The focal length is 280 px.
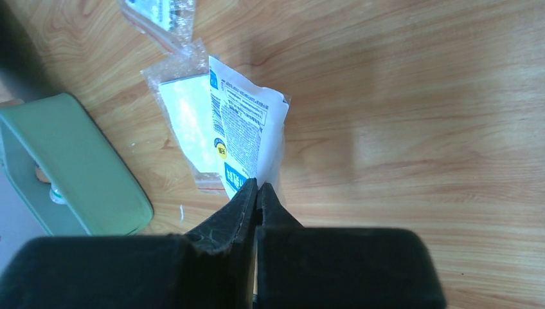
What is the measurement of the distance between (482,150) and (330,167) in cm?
8.6

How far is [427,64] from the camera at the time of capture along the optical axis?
13.5 cm

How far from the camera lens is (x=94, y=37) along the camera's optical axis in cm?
29.2

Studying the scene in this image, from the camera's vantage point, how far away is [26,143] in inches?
12.60

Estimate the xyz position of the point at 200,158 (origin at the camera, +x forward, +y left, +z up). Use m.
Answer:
(0.267, 0.067, -0.006)

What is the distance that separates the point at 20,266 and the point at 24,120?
0.403 meters

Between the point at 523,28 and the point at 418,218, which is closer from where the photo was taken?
the point at 523,28

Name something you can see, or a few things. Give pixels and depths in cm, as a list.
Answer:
- white-and-blue printed paper sachet [247, 129]: 14.3 cm

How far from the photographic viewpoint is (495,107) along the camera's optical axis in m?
0.127

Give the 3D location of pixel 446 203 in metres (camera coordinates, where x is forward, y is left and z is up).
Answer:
(0.159, -0.103, -0.029)

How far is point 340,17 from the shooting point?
148 millimetres

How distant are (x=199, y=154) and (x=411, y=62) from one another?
193mm

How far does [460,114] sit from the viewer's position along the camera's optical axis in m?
0.136

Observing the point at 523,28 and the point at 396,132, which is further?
the point at 396,132

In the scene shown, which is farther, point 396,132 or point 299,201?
point 299,201

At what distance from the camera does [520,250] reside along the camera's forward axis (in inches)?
5.79

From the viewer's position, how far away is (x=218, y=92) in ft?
0.511

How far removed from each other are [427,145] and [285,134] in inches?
3.61
